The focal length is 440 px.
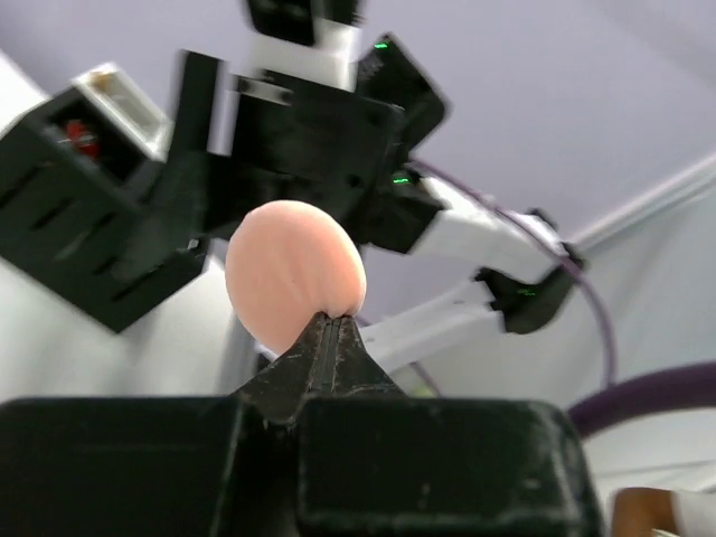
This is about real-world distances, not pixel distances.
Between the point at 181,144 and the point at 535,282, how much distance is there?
0.399 metres

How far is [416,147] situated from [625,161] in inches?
25.11

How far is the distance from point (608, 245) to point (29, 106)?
1.027 metres

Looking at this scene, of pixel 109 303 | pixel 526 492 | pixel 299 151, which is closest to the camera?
pixel 526 492

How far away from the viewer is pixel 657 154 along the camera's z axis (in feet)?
2.556

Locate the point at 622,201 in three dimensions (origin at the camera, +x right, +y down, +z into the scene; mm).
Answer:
(517, -134, 825)

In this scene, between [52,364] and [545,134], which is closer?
[52,364]

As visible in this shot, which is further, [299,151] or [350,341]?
[299,151]

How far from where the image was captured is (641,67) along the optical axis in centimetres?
69.3

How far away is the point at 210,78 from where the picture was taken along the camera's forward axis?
8.77 inches

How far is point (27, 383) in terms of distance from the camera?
35.4 centimetres

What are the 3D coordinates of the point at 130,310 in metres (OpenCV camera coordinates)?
(-0.223, 0.038, 0.443)

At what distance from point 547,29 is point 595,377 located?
890mm

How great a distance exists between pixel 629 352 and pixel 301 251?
1227 mm

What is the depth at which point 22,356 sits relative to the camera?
36.2 cm

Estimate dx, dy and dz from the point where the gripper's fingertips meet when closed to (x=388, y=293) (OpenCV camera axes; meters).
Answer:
(0.083, 0.025, 0.724)

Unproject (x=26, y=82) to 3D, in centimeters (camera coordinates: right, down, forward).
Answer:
(-42.0, -24.7, 56.4)

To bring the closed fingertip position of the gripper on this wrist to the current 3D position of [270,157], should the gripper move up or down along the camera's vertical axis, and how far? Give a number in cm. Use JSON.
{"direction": "up", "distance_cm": 8.1}

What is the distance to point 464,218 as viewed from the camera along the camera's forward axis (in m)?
0.395

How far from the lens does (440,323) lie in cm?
52.6

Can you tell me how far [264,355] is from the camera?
0.683 metres

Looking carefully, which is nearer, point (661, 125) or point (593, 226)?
point (661, 125)

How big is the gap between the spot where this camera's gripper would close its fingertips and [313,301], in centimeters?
1.0

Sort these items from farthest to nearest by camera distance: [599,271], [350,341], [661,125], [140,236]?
[599,271] → [661,125] → [140,236] → [350,341]

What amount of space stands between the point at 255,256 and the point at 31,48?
680 mm

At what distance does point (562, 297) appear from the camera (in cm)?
48.9

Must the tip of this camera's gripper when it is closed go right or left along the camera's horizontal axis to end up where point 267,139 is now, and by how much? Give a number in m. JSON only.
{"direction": "left", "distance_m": 0.039}
